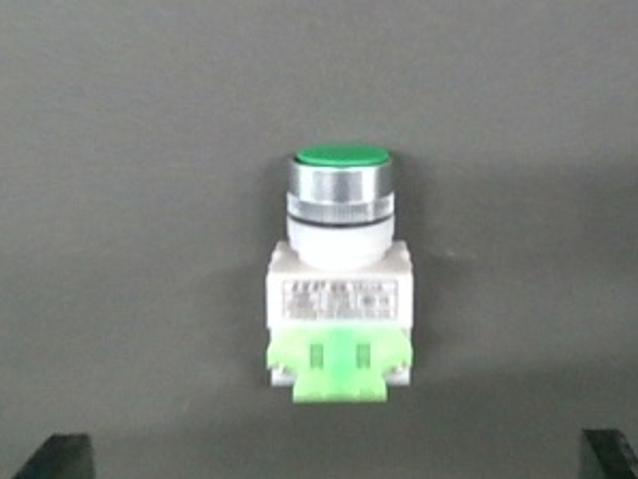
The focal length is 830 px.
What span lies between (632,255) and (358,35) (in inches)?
3.94

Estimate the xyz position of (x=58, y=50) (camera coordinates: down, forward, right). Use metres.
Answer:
(-0.050, 0.221, -0.068)

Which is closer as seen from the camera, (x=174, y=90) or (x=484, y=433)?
(x=174, y=90)

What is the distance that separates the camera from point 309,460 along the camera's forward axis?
0.833 feet

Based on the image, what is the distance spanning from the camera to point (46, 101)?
22.5 cm

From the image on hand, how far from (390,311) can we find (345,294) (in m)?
0.012

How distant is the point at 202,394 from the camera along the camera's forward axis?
0.816 ft

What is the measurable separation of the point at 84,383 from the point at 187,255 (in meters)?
0.049

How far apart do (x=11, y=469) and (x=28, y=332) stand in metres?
0.044

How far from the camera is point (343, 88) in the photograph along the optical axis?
22.2cm

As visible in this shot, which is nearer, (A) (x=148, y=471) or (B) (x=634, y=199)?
(B) (x=634, y=199)

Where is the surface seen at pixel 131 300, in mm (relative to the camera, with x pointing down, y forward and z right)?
(17, 241, -52)

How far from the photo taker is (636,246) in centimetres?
23.1

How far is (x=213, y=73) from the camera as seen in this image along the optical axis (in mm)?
222

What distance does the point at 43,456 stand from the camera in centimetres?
14.7

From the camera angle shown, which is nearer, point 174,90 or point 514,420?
point 174,90

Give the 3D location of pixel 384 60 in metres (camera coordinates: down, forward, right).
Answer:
(-0.048, 0.219, 0.018)

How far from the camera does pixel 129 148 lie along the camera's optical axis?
0.749 feet

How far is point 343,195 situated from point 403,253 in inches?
1.07

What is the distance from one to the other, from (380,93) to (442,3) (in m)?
0.029

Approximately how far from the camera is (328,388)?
0.216m
